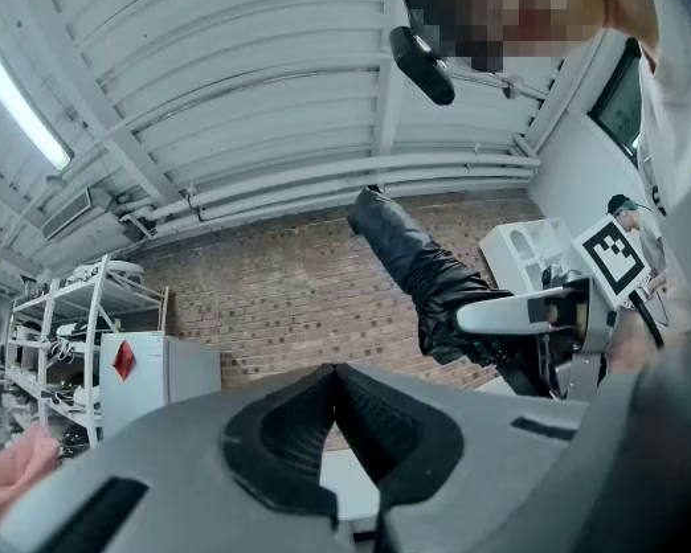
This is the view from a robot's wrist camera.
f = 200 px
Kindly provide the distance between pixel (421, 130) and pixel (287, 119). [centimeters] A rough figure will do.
around 118 cm

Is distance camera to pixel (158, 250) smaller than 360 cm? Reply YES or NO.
YES

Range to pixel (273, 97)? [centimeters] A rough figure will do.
around 105 cm

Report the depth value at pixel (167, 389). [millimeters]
around 639 mm

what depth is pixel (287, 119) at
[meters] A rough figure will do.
around 1.24 m

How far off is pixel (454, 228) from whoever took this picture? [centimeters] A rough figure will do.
around 173 cm

